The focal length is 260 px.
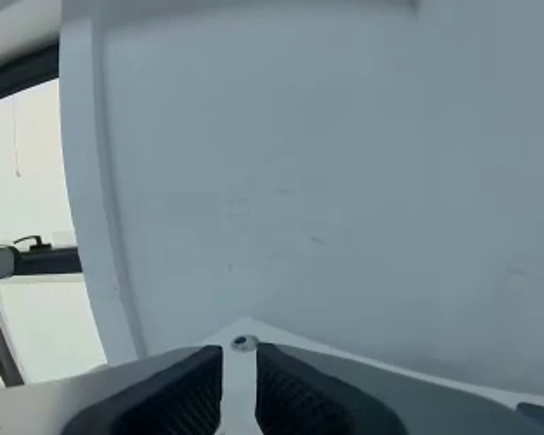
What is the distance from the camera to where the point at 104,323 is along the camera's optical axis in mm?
626

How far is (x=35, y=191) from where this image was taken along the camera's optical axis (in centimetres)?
84.5

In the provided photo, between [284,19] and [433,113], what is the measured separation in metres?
0.49

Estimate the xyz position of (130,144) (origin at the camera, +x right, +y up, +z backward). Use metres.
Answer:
(-0.364, 0.191, -0.607)

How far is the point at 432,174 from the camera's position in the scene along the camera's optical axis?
0.69 m

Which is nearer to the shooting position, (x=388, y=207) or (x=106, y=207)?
(x=106, y=207)

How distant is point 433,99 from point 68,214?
1353 mm

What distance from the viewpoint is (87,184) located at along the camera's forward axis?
1.868 ft

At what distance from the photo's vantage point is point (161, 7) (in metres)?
0.56

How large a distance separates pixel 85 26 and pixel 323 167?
0.75 metres

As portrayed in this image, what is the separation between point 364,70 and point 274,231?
501mm

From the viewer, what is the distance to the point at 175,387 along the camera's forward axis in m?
0.07

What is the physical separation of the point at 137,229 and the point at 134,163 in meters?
0.17

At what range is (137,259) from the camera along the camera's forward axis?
2.134 ft

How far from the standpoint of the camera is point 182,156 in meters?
0.63

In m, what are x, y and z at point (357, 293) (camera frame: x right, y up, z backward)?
(0.247, -0.217, -0.722)

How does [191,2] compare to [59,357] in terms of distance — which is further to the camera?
[59,357]

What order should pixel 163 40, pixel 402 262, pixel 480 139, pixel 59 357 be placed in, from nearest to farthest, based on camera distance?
1. pixel 480 139
2. pixel 163 40
3. pixel 402 262
4. pixel 59 357

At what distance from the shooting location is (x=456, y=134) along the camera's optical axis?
0.60 meters

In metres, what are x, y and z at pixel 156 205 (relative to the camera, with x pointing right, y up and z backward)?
(-0.298, 0.032, -0.637)

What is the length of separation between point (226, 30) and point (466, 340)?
1.05 metres

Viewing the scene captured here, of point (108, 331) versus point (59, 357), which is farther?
point (59, 357)

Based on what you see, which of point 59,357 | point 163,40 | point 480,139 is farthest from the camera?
point 59,357
